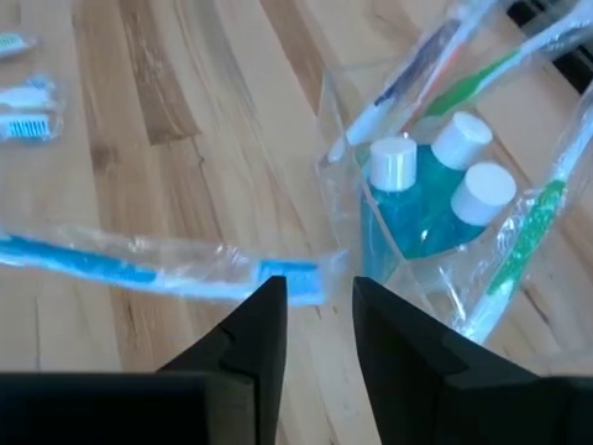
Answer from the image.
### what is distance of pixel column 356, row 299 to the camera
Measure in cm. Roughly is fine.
approx. 10 cm

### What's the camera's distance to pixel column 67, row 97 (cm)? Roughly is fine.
approx. 32 cm

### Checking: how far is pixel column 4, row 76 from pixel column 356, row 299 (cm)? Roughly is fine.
approx. 37 cm

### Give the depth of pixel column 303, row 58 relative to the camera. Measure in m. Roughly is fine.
approx. 0.36 m

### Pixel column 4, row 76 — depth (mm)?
approx. 325 mm

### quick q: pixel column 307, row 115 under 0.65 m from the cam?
yep

